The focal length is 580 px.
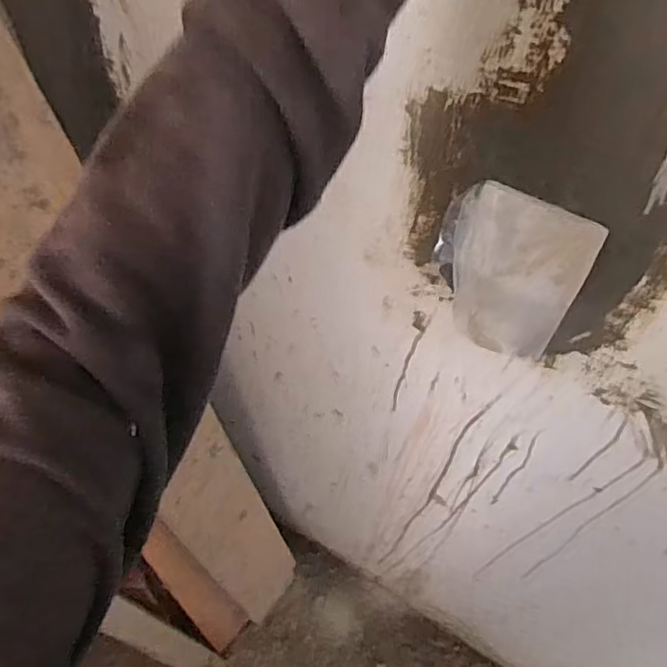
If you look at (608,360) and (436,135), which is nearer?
(436,135)

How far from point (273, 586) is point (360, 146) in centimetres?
106.1

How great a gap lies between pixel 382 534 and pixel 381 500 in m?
0.14

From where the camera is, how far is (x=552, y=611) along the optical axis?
87.9cm

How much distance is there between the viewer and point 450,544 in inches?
36.63

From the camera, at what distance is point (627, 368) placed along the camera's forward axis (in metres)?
0.48

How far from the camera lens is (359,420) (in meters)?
0.80

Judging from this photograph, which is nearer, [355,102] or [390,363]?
[355,102]

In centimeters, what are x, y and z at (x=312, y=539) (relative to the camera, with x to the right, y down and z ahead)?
(-4.5, 44.5, 125.4)

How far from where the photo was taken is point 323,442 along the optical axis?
0.92m

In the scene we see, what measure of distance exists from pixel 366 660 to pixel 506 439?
0.85 metres

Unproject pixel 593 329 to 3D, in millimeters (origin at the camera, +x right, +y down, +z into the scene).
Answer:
(210, -3, 468)

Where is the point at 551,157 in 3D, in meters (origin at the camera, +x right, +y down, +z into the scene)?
(0.145, -0.117, 0.386)

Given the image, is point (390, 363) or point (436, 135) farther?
point (390, 363)

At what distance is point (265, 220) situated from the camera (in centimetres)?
24.0

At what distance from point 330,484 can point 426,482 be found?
0.816 ft

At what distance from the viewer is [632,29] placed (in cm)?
31.2

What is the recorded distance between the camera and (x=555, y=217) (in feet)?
1.33

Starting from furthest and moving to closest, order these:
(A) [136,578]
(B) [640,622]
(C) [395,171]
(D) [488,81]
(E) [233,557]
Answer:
(E) [233,557] > (A) [136,578] > (B) [640,622] > (C) [395,171] > (D) [488,81]

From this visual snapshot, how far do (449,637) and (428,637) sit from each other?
4.5 cm

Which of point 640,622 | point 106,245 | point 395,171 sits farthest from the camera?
point 640,622

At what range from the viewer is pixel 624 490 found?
1.949 feet

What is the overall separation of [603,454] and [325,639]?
0.92m
